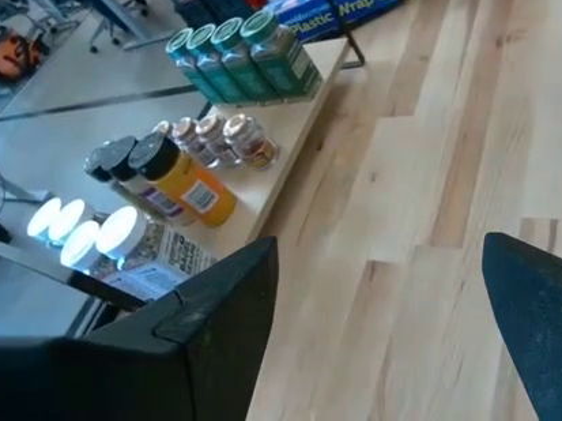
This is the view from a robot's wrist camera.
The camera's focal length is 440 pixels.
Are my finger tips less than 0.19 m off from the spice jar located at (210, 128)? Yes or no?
No.
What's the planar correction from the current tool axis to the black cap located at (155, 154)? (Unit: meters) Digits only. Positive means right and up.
(-0.178, -0.062)
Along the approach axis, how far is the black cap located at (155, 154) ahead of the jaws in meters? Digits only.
0.296
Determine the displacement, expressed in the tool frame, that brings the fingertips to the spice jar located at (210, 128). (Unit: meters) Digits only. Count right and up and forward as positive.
(-0.151, -0.059, 0.387)
